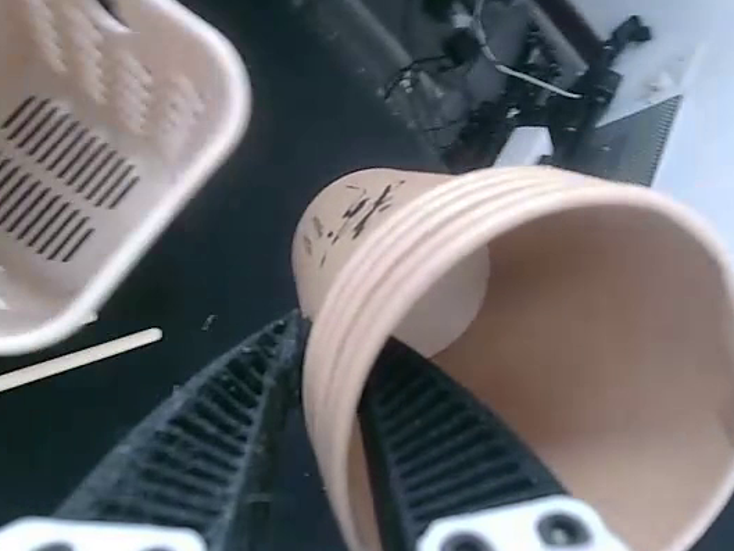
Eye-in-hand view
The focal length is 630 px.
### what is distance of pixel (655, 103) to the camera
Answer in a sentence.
Measured from the camera, pixel (655, 103) is 4.2 feet away.

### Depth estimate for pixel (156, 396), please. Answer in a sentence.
Measured from the camera, pixel (156, 396) is 1.0 feet away.

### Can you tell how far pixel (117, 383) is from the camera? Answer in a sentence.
Pixel (117, 383) has a depth from the camera of 0.9 feet.

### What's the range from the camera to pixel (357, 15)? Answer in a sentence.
Seen from the camera, pixel (357, 15) lies at a depth of 4.6 feet.

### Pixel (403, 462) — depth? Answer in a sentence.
The estimated depth of pixel (403, 462) from the camera is 0.3 feet.

